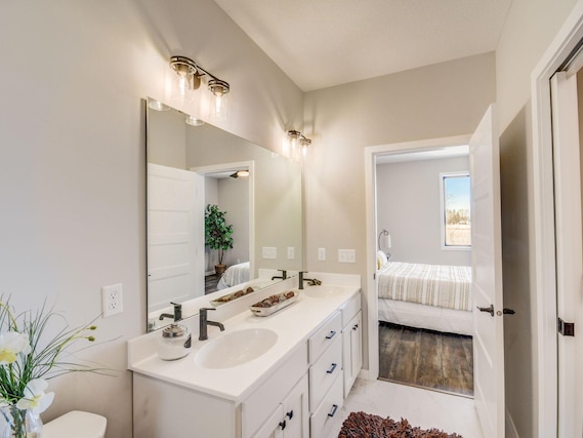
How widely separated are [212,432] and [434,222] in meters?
5.55

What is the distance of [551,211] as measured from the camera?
4.00 ft

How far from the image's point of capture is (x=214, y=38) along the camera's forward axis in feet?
5.73

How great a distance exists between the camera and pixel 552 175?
122 cm

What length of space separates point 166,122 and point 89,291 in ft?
2.63

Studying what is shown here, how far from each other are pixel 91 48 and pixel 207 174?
2.41 ft

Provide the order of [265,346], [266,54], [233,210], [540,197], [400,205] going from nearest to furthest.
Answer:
[540,197] → [265,346] → [233,210] → [266,54] → [400,205]

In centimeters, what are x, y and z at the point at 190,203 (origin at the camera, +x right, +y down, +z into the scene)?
(-53, -8, 154)

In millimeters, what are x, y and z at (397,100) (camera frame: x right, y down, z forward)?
(911, -1023, 2470)

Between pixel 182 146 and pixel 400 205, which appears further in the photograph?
pixel 400 205

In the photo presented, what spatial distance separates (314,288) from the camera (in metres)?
2.56

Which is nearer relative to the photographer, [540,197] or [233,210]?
[540,197]

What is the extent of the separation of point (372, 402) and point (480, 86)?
2576mm

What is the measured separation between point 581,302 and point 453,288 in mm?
2349

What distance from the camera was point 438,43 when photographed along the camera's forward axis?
6.89 feet

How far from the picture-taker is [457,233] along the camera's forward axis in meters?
5.43

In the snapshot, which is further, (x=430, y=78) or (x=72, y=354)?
(x=430, y=78)

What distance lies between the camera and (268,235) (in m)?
2.26

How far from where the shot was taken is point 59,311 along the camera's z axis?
1005 mm

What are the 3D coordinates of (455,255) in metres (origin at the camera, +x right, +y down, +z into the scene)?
(3.12, 0.70, 5.41)

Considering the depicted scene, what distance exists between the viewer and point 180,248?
1.48 metres

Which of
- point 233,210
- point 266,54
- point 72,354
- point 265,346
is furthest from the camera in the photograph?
point 266,54

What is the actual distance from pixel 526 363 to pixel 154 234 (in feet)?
6.67
